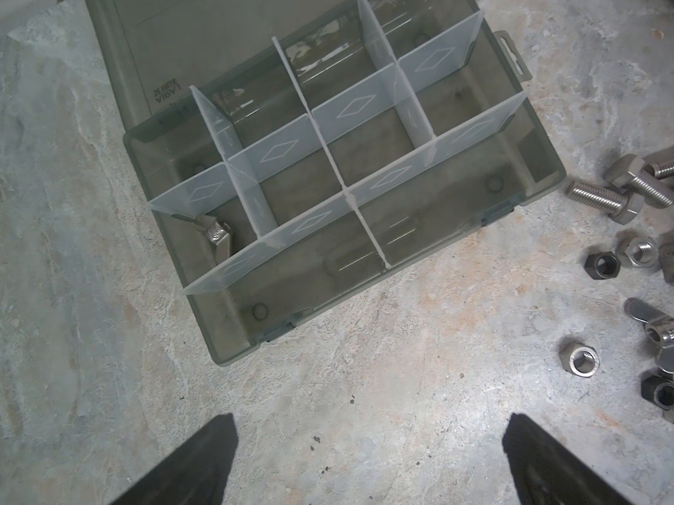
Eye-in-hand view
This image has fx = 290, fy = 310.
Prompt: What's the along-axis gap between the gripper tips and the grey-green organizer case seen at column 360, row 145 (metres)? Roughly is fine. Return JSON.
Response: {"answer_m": 0.22}

